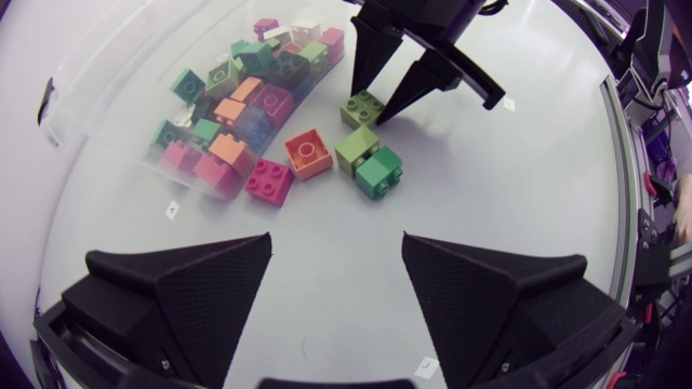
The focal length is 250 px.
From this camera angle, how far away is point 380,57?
0.642 feet

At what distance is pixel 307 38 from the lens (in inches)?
7.50

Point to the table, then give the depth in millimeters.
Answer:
(323, 313), 169 millimeters

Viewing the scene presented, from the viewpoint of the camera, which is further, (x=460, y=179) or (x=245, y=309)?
(x=460, y=179)

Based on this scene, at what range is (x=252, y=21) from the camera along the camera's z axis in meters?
0.127

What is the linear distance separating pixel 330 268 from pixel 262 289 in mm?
60

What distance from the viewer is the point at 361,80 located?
0.209 metres

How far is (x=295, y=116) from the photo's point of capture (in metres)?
0.244

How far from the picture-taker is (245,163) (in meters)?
0.209

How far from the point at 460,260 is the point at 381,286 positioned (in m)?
0.126

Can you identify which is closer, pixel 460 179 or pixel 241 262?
pixel 241 262

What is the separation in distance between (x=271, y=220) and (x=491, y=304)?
0.602 ft

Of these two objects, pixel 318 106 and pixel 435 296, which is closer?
pixel 435 296

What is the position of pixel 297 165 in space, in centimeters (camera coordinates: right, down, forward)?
(-3.2, -0.9, 20.4)

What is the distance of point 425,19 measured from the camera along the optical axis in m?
0.111

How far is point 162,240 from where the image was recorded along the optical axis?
206mm

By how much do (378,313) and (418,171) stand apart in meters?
0.124

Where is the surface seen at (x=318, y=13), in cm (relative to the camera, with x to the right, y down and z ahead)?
(-1.5, -14.2, 17.9)
